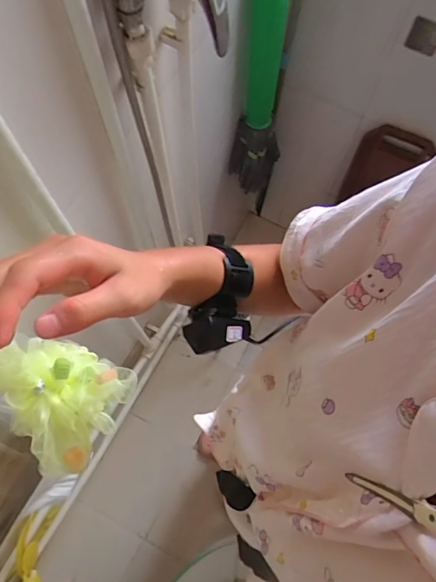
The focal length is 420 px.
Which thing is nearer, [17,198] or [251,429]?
[251,429]

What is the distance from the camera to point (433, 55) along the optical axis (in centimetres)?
101.9

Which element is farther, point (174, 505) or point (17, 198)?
point (174, 505)

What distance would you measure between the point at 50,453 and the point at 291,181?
1.473 m

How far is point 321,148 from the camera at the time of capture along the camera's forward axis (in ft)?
5.036

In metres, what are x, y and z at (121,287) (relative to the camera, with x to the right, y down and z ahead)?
(-0.060, -0.002, 0.259)

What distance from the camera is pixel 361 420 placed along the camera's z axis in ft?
0.821

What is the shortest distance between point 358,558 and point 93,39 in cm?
53.3

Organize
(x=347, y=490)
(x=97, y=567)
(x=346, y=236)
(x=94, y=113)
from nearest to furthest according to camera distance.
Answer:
(x=347, y=490), (x=346, y=236), (x=94, y=113), (x=97, y=567)

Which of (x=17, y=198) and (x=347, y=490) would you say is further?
(x=17, y=198)

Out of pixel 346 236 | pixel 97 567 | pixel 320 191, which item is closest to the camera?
pixel 346 236

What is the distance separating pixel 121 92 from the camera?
54.4cm

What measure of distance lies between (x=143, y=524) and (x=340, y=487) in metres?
1.270

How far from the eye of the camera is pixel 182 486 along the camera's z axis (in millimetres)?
1375

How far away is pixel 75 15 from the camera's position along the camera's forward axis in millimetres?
434

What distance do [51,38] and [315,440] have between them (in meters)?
0.489

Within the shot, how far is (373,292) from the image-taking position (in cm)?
26.7

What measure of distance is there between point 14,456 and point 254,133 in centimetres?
95.6

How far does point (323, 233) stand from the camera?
1.154 ft

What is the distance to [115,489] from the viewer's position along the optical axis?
133.0 cm

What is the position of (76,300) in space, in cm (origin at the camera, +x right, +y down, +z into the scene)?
(-8.0, 0.6, 24.1)

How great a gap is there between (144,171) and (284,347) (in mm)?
412

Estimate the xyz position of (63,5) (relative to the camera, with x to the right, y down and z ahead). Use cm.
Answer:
(-15.1, -27.8, 42.2)
